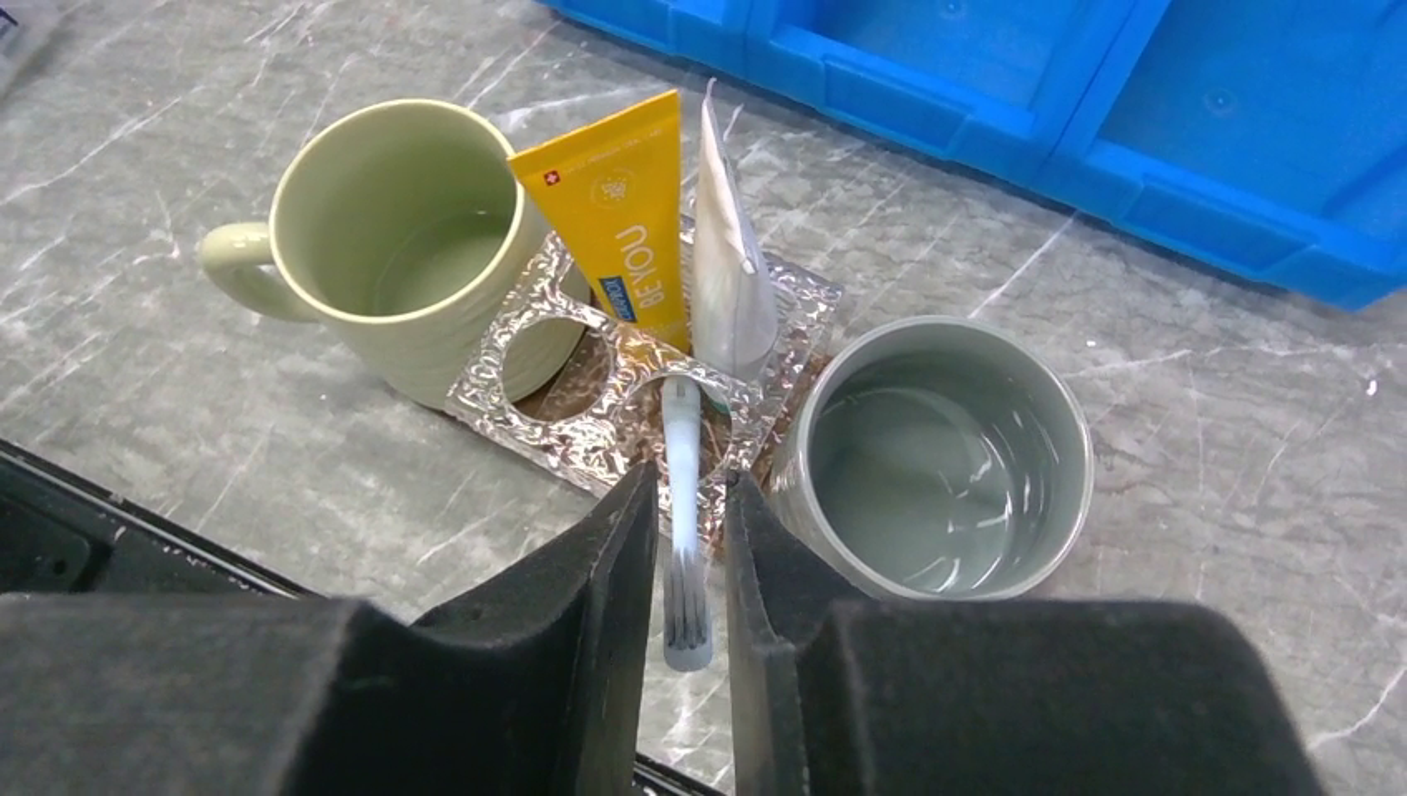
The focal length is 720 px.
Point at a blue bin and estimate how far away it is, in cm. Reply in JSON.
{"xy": [1198, 116], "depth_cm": 38.0}
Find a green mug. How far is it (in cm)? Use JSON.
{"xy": [397, 241], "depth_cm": 31.0}
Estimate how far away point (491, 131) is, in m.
0.255
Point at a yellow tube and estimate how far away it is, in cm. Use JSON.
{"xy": [598, 174], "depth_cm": 19.1}
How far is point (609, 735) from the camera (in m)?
0.092
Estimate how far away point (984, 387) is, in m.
0.253
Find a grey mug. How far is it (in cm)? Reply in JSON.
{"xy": [934, 460], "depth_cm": 29.6}
